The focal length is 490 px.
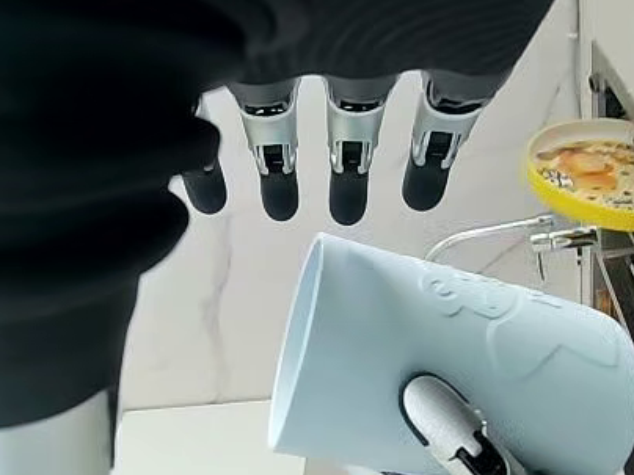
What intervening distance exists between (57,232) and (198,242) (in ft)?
3.122

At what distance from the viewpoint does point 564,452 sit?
0.189 m

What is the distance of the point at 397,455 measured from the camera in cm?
19.0

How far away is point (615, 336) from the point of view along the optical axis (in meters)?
0.205

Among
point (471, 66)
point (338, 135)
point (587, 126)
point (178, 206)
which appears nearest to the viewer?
point (178, 206)

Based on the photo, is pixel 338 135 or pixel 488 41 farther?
pixel 338 135

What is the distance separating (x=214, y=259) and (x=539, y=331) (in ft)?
2.849

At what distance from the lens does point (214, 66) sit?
6.4 centimetres

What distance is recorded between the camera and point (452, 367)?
18.6 cm

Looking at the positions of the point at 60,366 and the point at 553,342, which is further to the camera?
the point at 553,342

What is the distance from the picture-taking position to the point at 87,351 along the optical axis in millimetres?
65

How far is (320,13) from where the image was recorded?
7.2 cm

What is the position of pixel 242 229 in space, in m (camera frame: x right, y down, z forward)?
(-0.144, -0.013, 0.942)

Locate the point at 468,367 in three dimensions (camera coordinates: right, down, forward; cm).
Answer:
(5.7, 5.0, 18.7)

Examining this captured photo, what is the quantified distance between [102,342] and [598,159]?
0.593m

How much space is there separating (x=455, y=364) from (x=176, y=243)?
144mm

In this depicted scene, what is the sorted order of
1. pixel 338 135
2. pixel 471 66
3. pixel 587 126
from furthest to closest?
pixel 587 126
pixel 338 135
pixel 471 66

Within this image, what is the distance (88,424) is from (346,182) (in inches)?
4.79

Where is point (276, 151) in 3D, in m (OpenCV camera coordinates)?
(-0.014, -0.028, 0.165)

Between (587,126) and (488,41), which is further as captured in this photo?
(587,126)

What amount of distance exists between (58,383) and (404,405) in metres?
0.138

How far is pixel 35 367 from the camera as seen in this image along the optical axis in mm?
61

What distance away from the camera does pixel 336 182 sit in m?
0.176
